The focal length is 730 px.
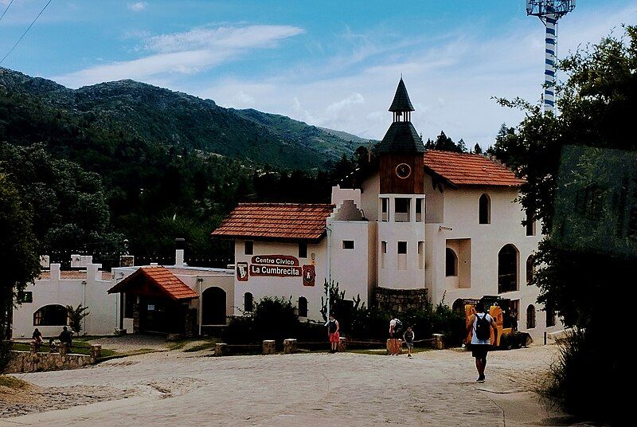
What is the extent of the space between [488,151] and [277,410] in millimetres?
32951

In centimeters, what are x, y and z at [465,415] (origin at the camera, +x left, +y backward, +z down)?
(-238, -1180, 327)

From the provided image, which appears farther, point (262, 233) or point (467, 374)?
point (262, 233)

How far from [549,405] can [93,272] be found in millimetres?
33267

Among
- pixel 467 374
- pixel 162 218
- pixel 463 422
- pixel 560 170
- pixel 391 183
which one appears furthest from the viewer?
pixel 162 218

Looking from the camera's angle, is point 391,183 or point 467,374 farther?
point 391,183

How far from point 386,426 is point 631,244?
4628mm

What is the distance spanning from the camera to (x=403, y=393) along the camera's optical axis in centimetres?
1440

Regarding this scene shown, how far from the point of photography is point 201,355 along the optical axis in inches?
1196

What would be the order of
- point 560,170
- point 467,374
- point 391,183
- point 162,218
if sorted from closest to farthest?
point 560,170, point 467,374, point 391,183, point 162,218

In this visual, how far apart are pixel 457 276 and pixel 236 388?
21716mm

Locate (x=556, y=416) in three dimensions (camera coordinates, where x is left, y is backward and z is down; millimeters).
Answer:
(-3745, -11477, 3193)

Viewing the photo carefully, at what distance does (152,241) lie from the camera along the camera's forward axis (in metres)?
65.2

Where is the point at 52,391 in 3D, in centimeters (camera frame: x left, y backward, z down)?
(601, -1644, 402)

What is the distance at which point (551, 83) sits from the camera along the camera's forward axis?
1555 centimetres

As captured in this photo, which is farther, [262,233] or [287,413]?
[262,233]

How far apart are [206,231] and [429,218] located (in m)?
34.7

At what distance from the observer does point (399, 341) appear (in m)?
24.9

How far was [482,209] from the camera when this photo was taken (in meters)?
37.0

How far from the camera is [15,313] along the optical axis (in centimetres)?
3959

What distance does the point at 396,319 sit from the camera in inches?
1022

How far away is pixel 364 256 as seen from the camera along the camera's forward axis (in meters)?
34.2

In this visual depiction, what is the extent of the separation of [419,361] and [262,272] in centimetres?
1619
